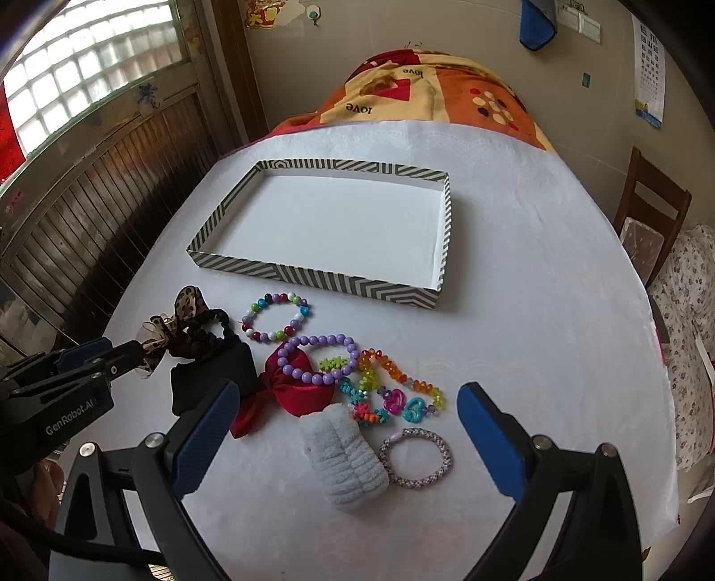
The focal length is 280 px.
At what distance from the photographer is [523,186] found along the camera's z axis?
0.383 metres

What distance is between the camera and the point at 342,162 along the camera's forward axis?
39.9 centimetres

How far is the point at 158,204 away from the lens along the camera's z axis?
492mm

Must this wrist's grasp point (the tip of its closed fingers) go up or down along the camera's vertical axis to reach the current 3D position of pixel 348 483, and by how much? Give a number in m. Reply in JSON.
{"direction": "down", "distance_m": 0.090}

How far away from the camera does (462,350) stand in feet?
0.835

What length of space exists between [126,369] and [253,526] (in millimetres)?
171

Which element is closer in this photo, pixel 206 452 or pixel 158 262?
pixel 206 452

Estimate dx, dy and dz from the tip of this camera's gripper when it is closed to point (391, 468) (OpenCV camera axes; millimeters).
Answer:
(38, 100, 70)

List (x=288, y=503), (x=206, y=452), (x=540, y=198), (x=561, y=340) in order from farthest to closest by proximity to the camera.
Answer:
(x=540, y=198) > (x=561, y=340) > (x=288, y=503) > (x=206, y=452)

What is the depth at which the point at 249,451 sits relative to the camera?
217 millimetres

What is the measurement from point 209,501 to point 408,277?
32.1 centimetres

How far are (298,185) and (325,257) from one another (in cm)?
17.9

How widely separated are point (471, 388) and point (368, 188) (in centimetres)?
37.4

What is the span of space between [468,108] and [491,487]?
25.69 inches

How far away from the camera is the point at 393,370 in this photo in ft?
0.806

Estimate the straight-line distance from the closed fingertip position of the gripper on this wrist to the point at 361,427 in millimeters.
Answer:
118

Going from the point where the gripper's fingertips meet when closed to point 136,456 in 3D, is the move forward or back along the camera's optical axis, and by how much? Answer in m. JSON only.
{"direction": "back", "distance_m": 0.075}

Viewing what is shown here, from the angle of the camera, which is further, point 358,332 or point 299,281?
point 299,281

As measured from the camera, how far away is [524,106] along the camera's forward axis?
473 millimetres

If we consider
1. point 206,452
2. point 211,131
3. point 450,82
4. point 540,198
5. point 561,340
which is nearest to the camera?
point 206,452

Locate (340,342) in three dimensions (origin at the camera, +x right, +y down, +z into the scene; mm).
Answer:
(-5, 36, 268)

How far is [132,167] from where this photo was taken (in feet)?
1.266

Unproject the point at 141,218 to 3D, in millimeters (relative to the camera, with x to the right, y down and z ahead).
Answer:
(-442, -190, 453)

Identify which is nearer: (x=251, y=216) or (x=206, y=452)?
(x=206, y=452)

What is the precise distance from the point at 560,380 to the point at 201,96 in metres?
0.927

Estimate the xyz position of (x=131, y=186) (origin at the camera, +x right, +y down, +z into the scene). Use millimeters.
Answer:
(-446, -249, 401)

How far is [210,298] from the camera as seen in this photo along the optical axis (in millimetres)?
321
